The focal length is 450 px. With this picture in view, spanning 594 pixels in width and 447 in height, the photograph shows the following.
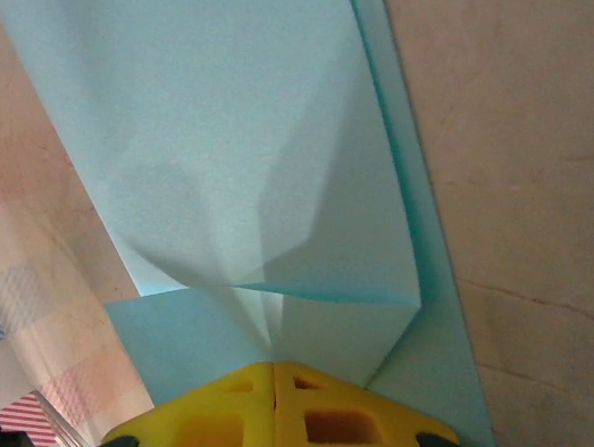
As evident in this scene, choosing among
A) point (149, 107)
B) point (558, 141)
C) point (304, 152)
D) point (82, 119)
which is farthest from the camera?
point (82, 119)

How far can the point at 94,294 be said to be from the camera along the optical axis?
17.2cm

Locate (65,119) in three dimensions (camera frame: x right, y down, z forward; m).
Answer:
(-0.065, -0.029, 0.120)

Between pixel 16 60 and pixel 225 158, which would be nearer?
pixel 225 158

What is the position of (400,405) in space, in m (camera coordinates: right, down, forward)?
(0.016, 0.029, 0.072)

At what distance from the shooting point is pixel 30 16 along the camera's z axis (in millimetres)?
109

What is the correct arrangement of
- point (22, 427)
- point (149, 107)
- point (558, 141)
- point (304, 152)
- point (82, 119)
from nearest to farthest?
point (558, 141) → point (304, 152) → point (149, 107) → point (82, 119) → point (22, 427)

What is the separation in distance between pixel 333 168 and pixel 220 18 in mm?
28

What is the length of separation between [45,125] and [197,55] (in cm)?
8.7

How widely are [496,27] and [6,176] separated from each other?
0.220 m

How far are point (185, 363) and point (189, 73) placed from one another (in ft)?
0.254

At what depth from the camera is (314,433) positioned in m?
0.073

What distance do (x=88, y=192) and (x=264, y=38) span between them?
93 mm

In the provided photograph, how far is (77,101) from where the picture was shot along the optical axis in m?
0.110

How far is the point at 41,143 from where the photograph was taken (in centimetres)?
14.4

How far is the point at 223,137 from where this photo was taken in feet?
0.250

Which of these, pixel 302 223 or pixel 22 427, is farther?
pixel 22 427

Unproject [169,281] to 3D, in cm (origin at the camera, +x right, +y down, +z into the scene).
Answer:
(-3.4, 1.5, 11.6)

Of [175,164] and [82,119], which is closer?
[175,164]

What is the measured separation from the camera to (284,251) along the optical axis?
7.8 centimetres

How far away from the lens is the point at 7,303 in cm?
39.0

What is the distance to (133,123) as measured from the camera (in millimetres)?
95

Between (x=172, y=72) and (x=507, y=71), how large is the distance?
56 mm
